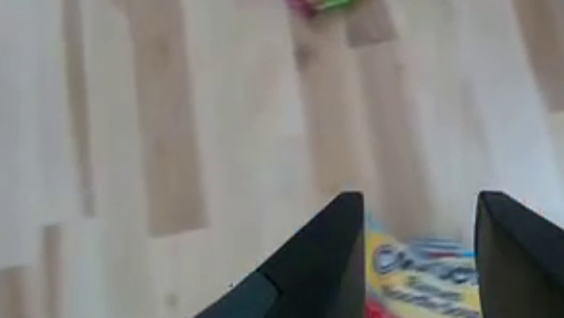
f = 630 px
the point at (179, 160) distance to camera: 501 mm
the point at (428, 137) distance to camera: 455 mm
the point at (412, 141) distance to camera: 457 mm
the point at (493, 8) distance to camera: 460 mm
the point at (538, 305) distance to camera: 73 mm
the point at (270, 149) distance to camera: 484 mm
